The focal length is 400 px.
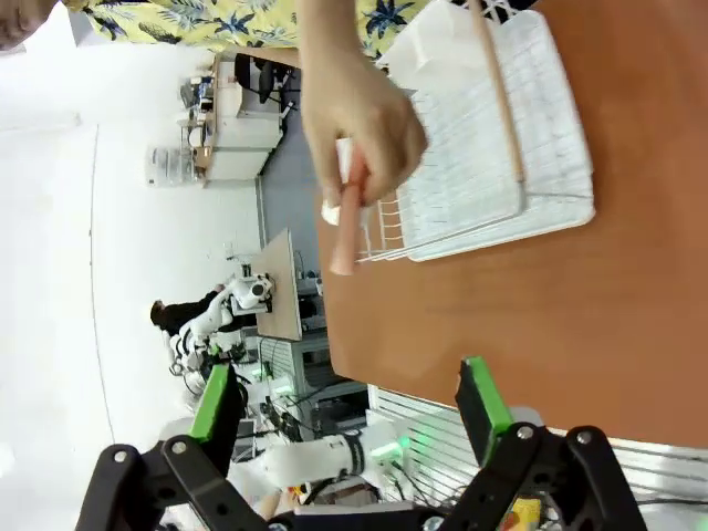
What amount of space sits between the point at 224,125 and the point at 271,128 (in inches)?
21.85

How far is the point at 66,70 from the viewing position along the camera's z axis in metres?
3.435

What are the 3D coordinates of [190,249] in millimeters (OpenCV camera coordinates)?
(-2191, -318, 5061)

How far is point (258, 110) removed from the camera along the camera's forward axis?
4057mm

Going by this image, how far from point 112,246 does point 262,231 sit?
6.947ft

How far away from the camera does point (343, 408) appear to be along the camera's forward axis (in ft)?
8.560

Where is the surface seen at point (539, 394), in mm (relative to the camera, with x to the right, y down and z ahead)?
(270, 177, 527)

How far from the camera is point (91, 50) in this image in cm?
332.0

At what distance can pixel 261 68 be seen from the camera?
3588mm

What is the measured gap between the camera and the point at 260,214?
216.10 inches

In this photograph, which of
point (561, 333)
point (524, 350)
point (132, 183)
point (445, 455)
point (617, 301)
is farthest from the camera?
point (132, 183)

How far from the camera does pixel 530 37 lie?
0.456 m

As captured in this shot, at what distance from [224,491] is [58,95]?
5.757 metres

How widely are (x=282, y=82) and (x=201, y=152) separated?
1313mm

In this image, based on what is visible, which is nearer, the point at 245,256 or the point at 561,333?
the point at 561,333

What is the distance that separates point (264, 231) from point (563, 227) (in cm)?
532.5

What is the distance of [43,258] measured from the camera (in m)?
4.172

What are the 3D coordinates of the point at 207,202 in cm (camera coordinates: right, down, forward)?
(-201.7, -96.2, 519.4)

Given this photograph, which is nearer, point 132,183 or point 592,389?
point 592,389

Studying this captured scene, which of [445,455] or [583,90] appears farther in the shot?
[445,455]

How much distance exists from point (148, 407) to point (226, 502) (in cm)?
547.6

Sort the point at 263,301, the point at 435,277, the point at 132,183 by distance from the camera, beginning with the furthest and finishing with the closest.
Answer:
the point at 132,183 → the point at 263,301 → the point at 435,277

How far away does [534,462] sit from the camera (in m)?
0.104
